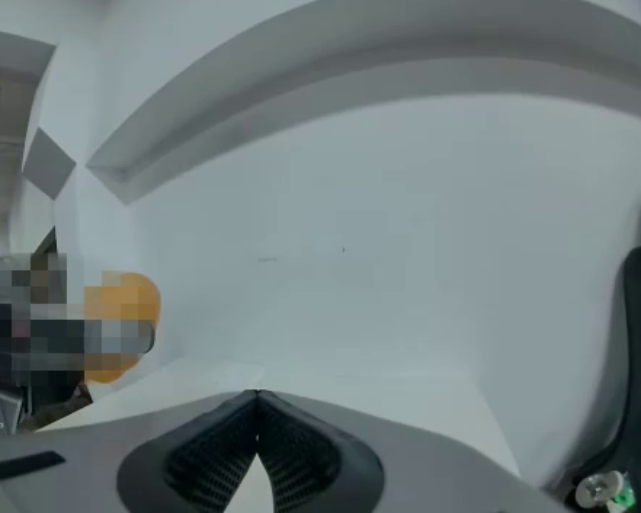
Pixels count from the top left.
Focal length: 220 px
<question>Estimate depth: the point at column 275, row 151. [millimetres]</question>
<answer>Roughly 476 millimetres from the viewpoint.</answer>
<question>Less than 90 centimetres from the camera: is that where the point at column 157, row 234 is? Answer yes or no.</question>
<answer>Yes.</answer>
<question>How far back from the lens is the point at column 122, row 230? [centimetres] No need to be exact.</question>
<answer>Around 60 centimetres.</answer>
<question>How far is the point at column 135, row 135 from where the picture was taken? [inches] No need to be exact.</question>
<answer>Looks like 19 inches.</answer>
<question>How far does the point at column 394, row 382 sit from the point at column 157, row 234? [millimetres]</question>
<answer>Straight line: 783 millimetres.</answer>
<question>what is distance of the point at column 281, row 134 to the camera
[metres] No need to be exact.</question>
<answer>Around 0.47 metres.</answer>
